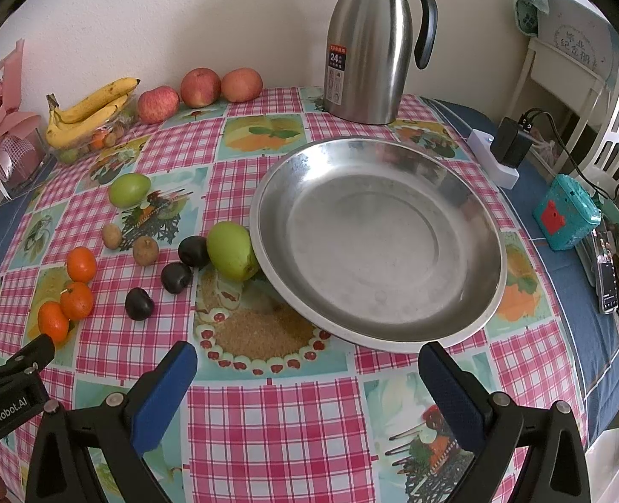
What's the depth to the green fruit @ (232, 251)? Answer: The camera is 18.3 cm from the green fruit @ (232, 251).
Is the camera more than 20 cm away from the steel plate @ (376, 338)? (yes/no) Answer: no
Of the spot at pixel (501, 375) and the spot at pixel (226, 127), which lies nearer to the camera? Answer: Looks like the spot at pixel (501, 375).
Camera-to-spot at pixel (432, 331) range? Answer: I'd estimate 16.9 cm.
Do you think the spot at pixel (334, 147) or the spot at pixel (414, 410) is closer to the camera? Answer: Going with the spot at pixel (414, 410).
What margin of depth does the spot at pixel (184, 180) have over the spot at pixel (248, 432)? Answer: Something like 13.7 cm.
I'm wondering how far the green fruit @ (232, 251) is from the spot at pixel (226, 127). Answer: Estimated: 24.7 cm.
